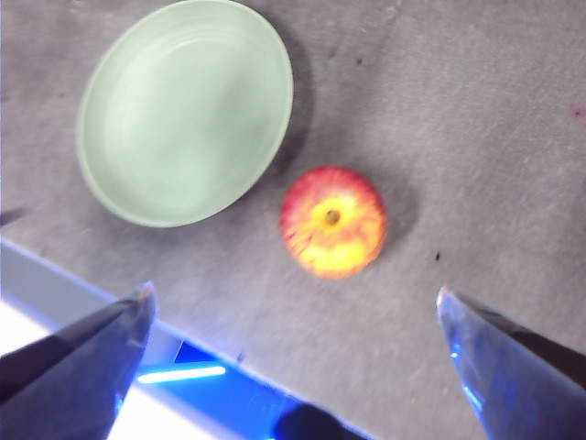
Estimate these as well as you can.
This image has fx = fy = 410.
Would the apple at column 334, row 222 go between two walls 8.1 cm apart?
Yes
